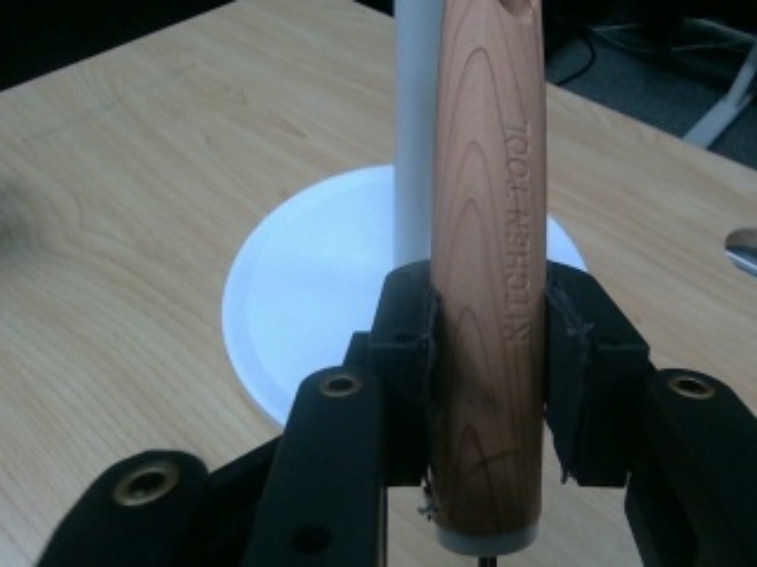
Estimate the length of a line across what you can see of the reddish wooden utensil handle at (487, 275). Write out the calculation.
Physical size ≈ 2.1 cm
Edge pixels: (431, 275), (545, 275)
Size in the image = 545 − 431 = 114 px
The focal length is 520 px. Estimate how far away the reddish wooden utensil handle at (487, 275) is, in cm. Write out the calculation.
Distance = focal length × physical size / size in the image = 520 × 2.1 / 114 = 9.6 cm
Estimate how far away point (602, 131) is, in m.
0.411
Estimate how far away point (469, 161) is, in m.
0.091
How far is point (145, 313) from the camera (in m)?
0.290
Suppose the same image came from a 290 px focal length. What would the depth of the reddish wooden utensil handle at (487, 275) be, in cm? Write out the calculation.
Distance = focal length × physical size / size in the image = 290 × 2.1 / 114 = 5.3 cm
